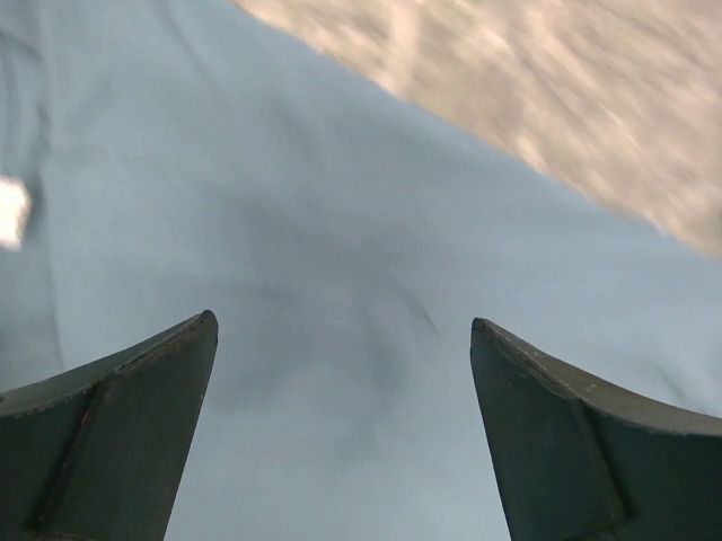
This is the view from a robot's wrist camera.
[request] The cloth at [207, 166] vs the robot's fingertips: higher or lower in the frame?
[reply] Higher
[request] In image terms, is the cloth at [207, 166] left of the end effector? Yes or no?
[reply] Yes
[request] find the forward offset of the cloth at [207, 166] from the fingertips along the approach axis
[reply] 113 millimeters
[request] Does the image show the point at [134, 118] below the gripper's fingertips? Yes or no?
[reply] No
